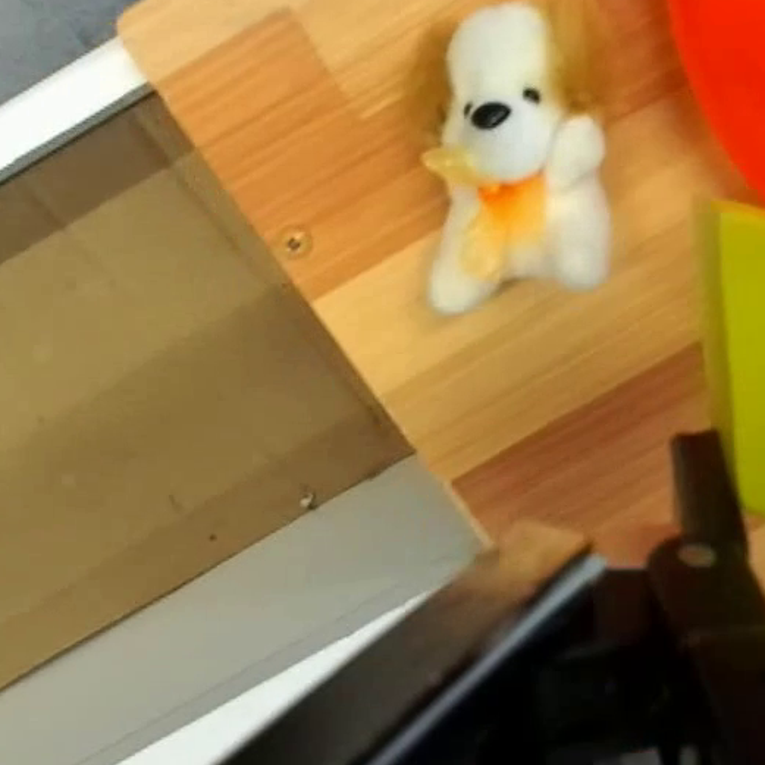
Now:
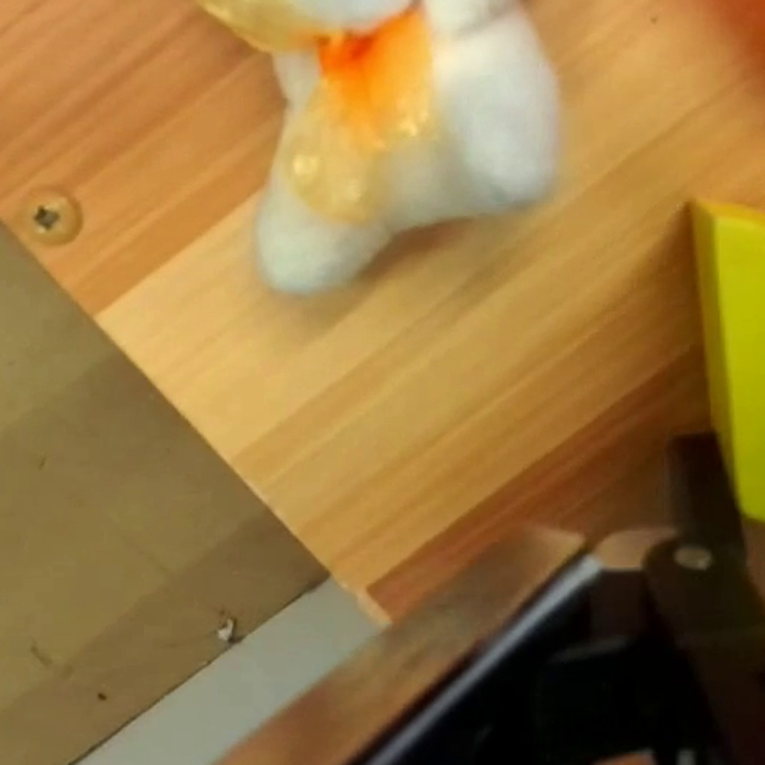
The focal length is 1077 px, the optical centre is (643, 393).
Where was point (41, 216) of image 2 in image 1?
[290, 242]
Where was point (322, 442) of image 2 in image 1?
[434, 391]
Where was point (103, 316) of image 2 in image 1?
[316, 303]
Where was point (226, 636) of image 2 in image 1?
[306, 504]
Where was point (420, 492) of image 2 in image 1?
[489, 427]
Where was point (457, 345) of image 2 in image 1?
[524, 342]
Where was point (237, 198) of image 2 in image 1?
[405, 243]
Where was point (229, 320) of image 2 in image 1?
[390, 313]
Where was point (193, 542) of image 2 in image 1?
[294, 436]
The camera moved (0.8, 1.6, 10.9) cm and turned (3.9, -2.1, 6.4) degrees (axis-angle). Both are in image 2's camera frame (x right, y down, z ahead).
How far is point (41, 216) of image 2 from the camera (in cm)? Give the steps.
In image 1: (290, 242)
Lens distortion: small
With the camera's turn undone = (290, 242) rotated by (-3.9, 2.1, -6.4) degrees = (325, 355)
Disparity in x = 325 - 41 = 284 px
Pixels from centre = 325 - 643 = -318 px
Depth = (focal length × move right - pixels from centre × move ahead) / disparity = (1077 × 0.8 - (-318) × 10.9) / 284 = (861.6 - (-3466.2)) / 284 = 4327.8 / 284 = 15.2 cm
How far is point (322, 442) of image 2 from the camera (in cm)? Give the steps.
In image 1: (434, 391)
Lens distortion: small
With the camera's turn undone = (434, 391) rotated by (-3.9, 2.1, -6.4) degrees = (479, 485)
Disparity in x = 479 - 322 = 157 px
Pixels from centre = 479 - 643 = -164 px
Depth = (focal length × move right - pixels from centre × move ahead) / disparity = (1077 × 0.8 - (-164) × 10.9) / 157 = (861.6 - (-1787.6)) / 157 = 2649.2 / 157 = 16.9 cm
